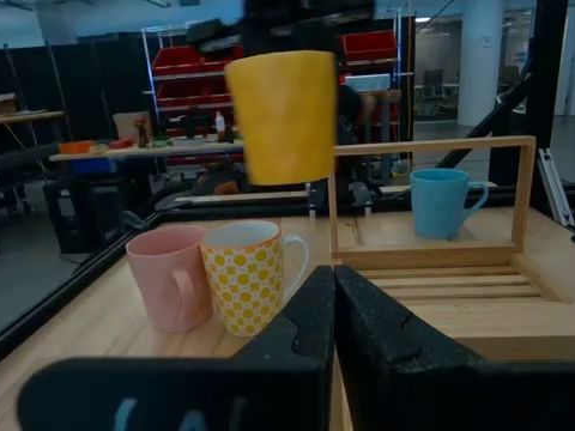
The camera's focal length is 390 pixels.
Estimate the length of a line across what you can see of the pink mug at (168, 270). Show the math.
Actual span ≈ 12.1 cm
Opposite edges: (164, 228), (174, 330)
Span in pixels = √((174 - 164)² + (330 - 228)²) = 102 px
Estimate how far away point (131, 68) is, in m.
4.642
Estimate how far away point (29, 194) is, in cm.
449.8
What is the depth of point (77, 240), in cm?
328.5
